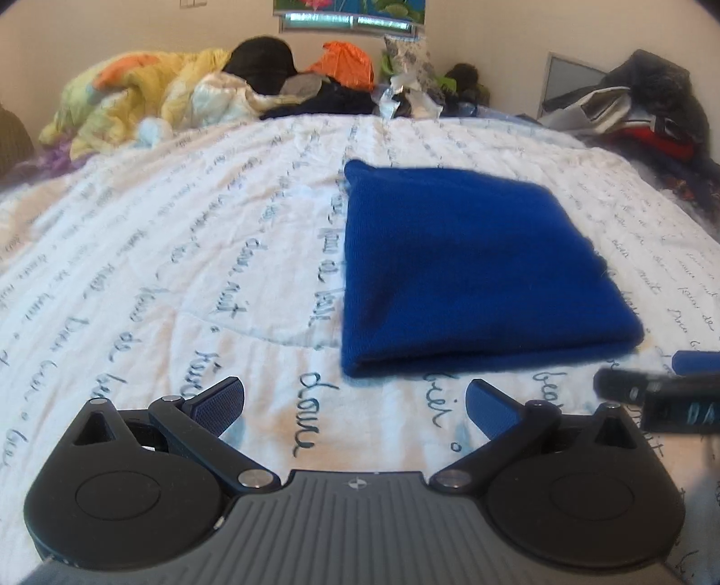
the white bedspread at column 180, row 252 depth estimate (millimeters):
260
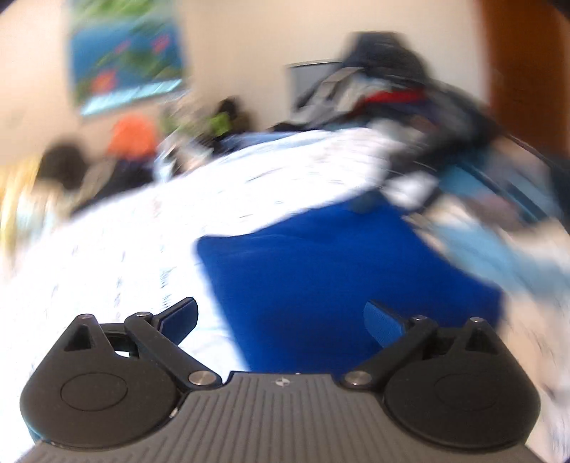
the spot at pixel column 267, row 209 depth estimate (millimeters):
443
